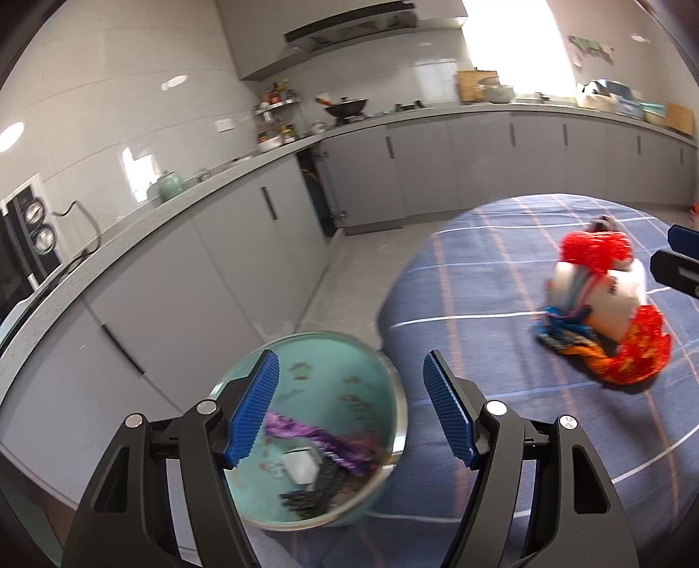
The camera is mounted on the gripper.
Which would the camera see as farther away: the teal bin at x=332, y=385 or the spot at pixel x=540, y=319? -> teal bin at x=332, y=385
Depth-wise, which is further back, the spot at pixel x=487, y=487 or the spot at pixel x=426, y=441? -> spot at pixel x=426, y=441
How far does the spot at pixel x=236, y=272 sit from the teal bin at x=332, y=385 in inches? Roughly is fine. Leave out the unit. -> 24
